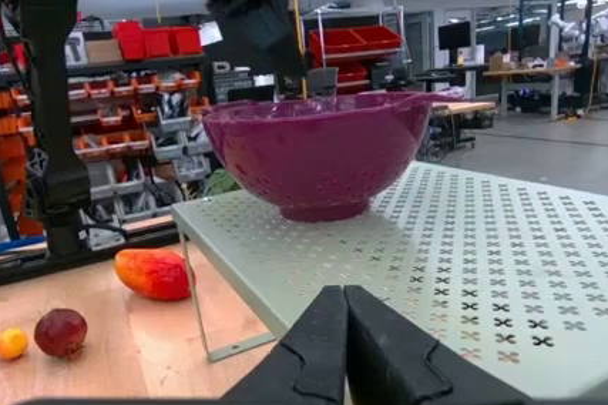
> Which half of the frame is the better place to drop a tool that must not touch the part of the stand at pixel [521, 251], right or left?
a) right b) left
b
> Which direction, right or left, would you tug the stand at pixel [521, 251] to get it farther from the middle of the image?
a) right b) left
a
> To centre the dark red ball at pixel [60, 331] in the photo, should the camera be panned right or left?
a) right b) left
b
